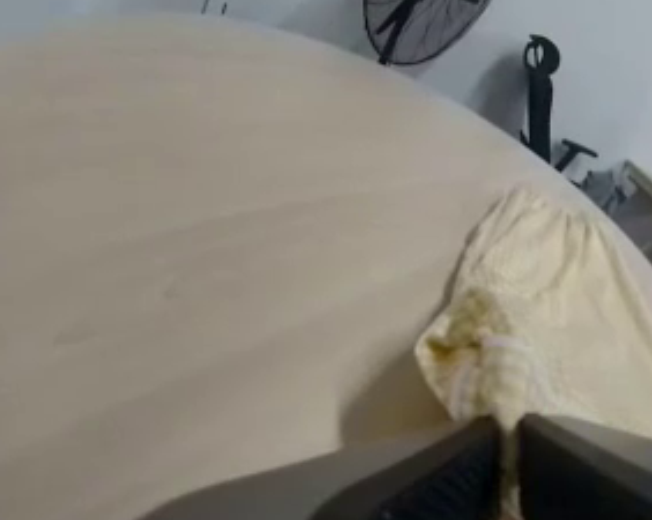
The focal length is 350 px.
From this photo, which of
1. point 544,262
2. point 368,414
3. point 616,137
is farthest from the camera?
point 616,137

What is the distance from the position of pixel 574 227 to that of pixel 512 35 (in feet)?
5.160

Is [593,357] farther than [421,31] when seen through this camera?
No

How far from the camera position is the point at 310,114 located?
40.5 centimetres

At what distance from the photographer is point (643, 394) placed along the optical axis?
164 millimetres

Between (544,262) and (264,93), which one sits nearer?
(544,262)

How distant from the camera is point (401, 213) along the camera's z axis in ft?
0.986

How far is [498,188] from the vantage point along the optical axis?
41.4cm

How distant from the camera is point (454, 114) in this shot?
25.02 inches

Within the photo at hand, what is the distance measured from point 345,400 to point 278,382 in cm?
3.2

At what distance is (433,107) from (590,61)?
1.517 m

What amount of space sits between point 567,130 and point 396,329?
80.47 inches

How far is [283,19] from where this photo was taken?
1.495 m

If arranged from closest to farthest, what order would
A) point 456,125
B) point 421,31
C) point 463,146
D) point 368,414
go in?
point 368,414 → point 463,146 → point 456,125 → point 421,31

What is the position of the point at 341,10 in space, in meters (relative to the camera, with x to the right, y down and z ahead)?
(-0.023, -1.106, 1.435)

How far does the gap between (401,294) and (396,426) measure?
0.294 feet

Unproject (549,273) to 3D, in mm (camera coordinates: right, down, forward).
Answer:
(191, 14, 262)

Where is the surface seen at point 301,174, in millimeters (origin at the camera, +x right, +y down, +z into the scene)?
(-22, -71, 306)

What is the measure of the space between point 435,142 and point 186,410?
44.3 cm

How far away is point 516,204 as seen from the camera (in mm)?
347

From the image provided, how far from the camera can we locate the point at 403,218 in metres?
0.297

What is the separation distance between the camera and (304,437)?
151mm

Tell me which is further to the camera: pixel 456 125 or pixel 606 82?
pixel 606 82
